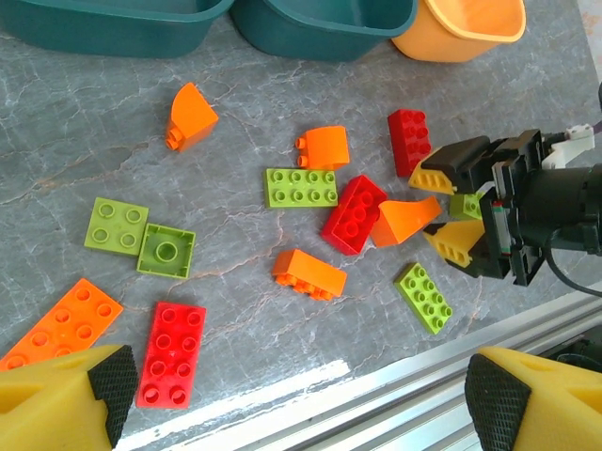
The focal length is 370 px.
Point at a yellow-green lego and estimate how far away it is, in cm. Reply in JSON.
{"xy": [415, 286], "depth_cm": 33.8}
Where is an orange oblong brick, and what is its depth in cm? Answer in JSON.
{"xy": [310, 276], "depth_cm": 27.3}
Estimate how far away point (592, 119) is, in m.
0.565
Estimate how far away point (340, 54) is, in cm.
32.7
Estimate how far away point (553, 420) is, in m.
0.064
